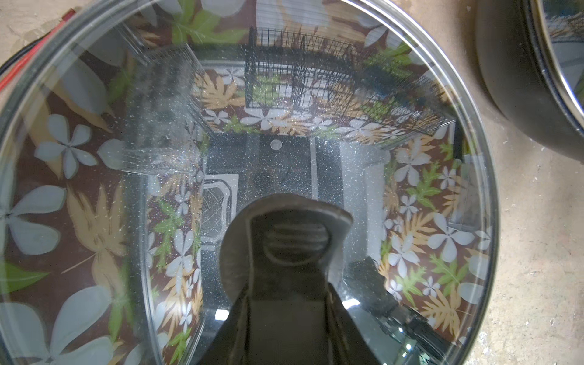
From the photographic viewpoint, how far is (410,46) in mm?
119

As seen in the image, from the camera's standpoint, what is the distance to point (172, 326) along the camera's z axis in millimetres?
176

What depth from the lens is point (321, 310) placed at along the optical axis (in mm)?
73

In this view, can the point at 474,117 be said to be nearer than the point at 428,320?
Yes

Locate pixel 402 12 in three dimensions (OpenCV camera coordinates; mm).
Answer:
(60, -83, 109)

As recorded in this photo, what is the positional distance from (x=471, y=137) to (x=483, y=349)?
279 mm

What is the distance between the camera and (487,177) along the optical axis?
0.138 metres

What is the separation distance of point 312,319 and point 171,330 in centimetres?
16.8

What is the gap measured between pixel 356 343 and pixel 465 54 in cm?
31.4

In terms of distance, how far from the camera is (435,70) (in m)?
0.123

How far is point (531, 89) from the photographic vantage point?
0.166m

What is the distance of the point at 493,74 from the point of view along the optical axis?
195 mm

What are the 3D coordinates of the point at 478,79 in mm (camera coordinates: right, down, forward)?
(223, -110, 241)

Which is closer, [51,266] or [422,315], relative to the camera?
[51,266]

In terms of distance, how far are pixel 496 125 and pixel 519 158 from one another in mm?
49

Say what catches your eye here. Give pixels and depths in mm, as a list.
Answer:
- black pot (521, 79): 170 mm

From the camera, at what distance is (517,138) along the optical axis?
25.0 centimetres

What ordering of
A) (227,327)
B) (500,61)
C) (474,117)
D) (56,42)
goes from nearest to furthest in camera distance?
(227,327)
(56,42)
(474,117)
(500,61)
